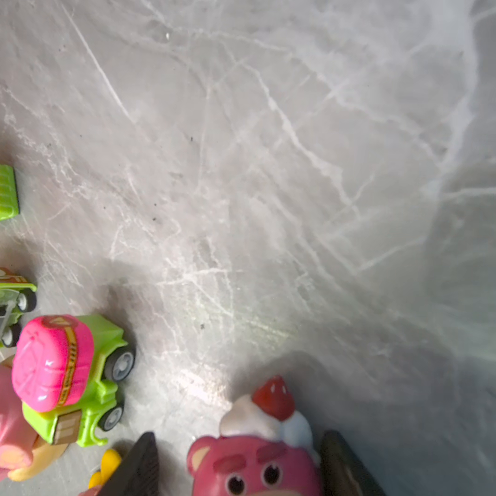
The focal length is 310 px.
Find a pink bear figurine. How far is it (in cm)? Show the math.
Position in the image: (255, 491)
Edges: (193, 484), (318, 464)
Size in the image = sqrt((318 - 193)^2 + (484 - 464)^2) = 127 px
Actual size ≈ 3.5 cm
Distance from the camera = focal length * actual size / size in the image = 310 * 3.5 / 127 = 8.5 cm
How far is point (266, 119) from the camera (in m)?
0.10
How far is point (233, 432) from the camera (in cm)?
8.9
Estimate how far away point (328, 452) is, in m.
0.09
